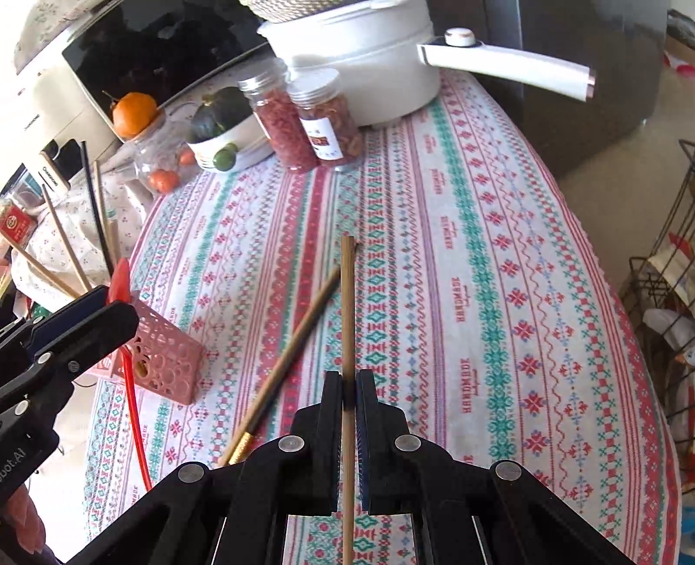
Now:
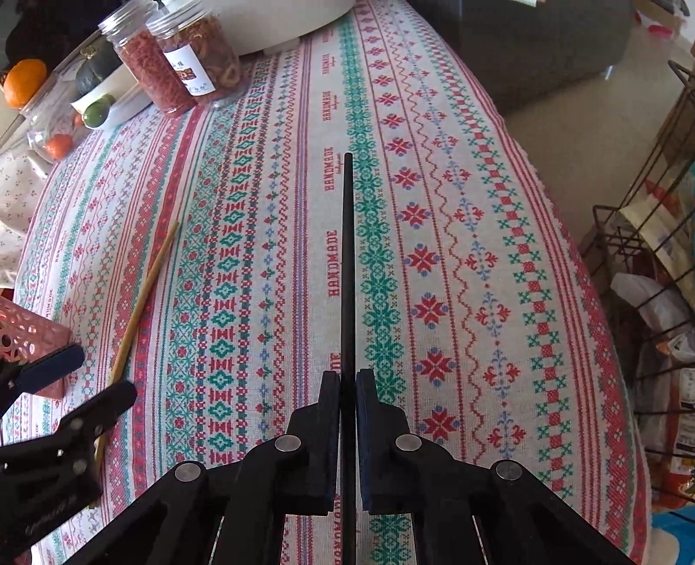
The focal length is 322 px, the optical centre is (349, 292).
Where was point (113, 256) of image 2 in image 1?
[255, 284]
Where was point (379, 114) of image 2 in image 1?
[478, 191]
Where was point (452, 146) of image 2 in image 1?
[531, 218]
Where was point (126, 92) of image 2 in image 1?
[249, 144]
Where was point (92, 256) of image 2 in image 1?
[228, 283]
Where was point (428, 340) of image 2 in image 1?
[523, 350]
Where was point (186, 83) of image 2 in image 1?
[317, 147]
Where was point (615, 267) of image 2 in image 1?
[645, 304]
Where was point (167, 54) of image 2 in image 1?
[305, 121]
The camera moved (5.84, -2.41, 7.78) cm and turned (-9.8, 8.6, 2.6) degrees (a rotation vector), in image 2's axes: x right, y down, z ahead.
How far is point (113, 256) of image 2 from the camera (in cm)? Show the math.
In image 1: (255, 284)
Lens distortion: too large to triangulate
Estimated depth ≈ 22.2 cm
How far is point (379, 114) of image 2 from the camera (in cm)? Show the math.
In image 1: (478, 191)
Lens distortion: too large to triangulate
Estimated depth ≈ 21.6 cm
